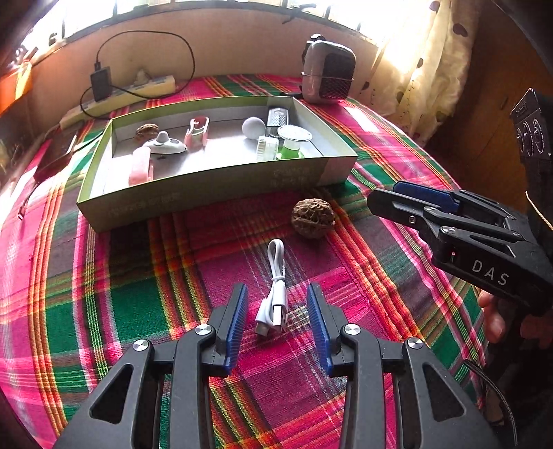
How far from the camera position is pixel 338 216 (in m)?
0.180

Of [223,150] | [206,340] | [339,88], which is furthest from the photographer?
[339,88]

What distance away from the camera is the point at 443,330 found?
0.129m

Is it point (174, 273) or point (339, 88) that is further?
point (339, 88)

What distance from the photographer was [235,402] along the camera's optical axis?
88 millimetres

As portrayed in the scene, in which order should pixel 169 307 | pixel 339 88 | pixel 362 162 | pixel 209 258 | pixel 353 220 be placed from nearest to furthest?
pixel 169 307
pixel 209 258
pixel 353 220
pixel 362 162
pixel 339 88

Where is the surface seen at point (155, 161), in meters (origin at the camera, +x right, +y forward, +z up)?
(-0.119, 0.177, 0.071)

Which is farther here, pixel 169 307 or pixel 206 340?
pixel 169 307

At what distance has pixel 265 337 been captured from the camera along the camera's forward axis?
0.114m

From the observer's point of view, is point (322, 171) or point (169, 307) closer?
point (169, 307)

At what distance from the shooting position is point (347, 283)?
0.144m

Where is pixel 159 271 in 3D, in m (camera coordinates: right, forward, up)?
(-0.077, 0.124, -0.025)

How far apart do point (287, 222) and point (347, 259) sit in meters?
0.055

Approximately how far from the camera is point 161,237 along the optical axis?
0.138 m

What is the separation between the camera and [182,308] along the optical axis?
114 millimetres

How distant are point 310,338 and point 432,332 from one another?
0.110 m

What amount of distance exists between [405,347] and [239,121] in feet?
0.926

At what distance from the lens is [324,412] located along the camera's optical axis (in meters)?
0.090

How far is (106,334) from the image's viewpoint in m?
0.091

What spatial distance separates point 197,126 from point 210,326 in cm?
21.1

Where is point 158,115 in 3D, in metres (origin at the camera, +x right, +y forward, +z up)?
(-0.141, 0.197, 0.141)

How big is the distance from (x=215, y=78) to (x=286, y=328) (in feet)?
1.723

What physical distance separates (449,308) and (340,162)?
0.575 feet
